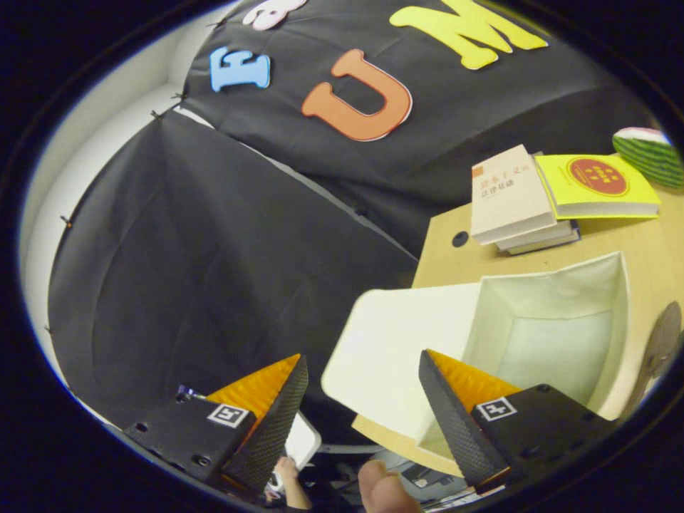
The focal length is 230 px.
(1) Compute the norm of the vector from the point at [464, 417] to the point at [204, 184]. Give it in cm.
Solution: 106 centimeters
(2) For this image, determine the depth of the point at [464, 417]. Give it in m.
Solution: 0.06 meters
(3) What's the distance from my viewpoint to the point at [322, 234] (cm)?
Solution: 91 centimeters
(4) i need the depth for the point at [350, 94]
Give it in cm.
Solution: 58 centimeters
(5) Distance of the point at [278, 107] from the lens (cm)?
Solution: 73 centimeters
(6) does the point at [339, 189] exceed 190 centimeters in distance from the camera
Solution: no
